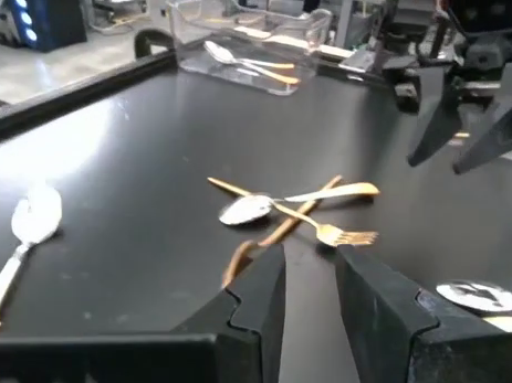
In the camera's view, which direction should the gripper travel to get farther from the pale spoon located at (x=32, y=217), right or left?
Right
If this image had been mistakenly mirrored left-to-right, on which side of the gold fork located at (x=298, y=212) would the pale spoon located at (x=32, y=217) appear, left or right?
Right
